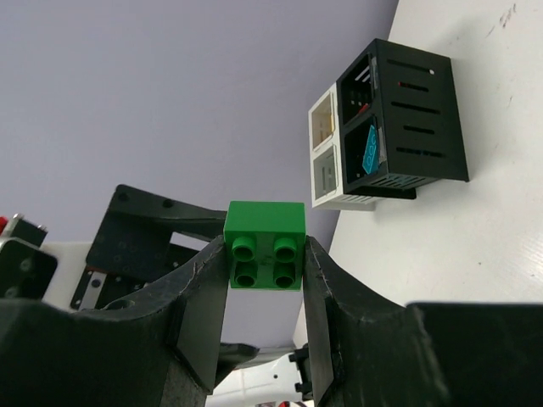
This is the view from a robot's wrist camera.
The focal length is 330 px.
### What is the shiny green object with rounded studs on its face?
It is a plastic toy building brick.

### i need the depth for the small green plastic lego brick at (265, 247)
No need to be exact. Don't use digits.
Thirteen centimetres.

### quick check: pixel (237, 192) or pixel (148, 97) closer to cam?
Pixel (148, 97).

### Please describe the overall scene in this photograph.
A black robotic gripper holds a green toy brick in the foreground, with other robotic equipment visible to the left and below. Beyond it, a black container and a white container stand side by side on a pale surface, and a blue object is visible inside the black one. A plain grey area fills the upper left of the view.

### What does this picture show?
The picture shows a robotic gripper grasping a small plastic brick, with open containers on a light-coloured surface in the background.

